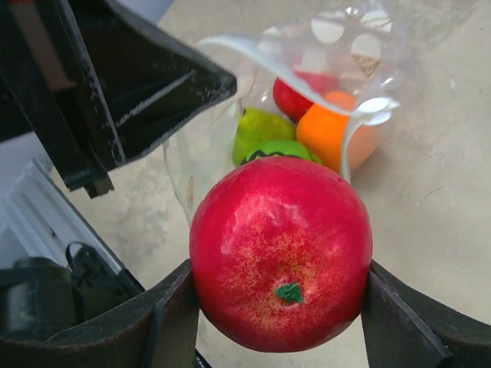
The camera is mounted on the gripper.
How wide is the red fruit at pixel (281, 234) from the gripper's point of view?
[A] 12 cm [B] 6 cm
B

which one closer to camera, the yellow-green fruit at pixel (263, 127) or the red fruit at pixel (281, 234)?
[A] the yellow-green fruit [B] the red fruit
B

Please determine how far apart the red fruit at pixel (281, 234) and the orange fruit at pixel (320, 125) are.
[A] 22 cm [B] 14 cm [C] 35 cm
A

